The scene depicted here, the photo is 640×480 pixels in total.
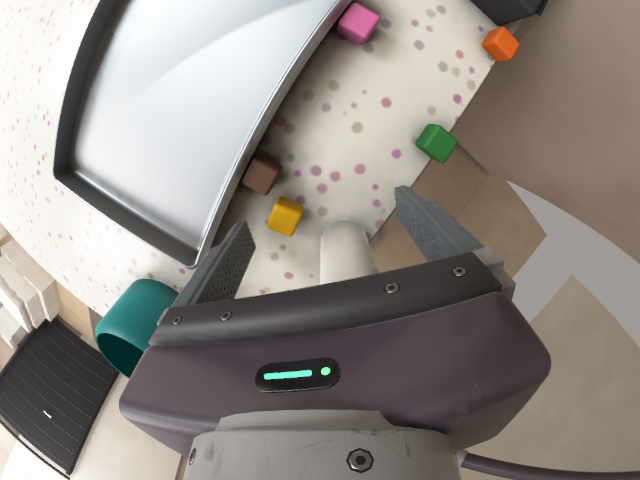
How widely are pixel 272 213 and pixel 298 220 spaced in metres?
0.020

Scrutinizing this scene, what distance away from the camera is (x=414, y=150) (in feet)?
0.592

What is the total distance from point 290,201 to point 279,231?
25 millimetres

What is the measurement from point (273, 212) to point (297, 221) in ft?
0.062

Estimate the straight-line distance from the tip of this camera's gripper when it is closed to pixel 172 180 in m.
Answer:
0.131

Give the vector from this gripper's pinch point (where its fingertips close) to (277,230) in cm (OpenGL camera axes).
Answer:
(-3.3, -0.9, -0.4)

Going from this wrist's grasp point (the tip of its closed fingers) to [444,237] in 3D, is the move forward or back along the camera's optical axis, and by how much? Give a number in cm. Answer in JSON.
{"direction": "back", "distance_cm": 8.3}

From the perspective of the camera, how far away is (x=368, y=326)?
0.058 meters

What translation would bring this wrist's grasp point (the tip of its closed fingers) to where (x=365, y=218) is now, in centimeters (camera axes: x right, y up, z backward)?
(3.6, 0.2, -2.3)

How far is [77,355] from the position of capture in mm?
1538

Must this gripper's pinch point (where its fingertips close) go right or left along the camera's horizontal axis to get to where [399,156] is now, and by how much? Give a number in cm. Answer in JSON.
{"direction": "right", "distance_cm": 6.0}

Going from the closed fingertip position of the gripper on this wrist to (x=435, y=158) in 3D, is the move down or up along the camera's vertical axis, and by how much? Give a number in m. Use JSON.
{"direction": "up", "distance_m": 0.043}

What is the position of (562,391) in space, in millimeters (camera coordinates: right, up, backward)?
(1752, -1095, -998)

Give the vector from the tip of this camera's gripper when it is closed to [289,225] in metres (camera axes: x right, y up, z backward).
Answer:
(-0.024, -0.005, -0.002)

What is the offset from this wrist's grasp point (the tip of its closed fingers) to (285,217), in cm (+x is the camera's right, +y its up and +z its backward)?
(-2.6, 0.0, 0.1)

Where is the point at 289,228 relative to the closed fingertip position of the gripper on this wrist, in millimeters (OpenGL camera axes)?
(-24, -7, -3)

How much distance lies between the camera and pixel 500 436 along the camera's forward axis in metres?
1.228

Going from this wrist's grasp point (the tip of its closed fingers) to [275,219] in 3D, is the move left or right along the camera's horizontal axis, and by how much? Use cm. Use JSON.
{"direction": "left", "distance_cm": 3.4}

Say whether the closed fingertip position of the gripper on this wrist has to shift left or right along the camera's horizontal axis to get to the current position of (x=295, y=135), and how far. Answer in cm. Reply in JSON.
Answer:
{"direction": "left", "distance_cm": 1.9}

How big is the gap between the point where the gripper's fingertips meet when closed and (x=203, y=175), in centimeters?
10.1
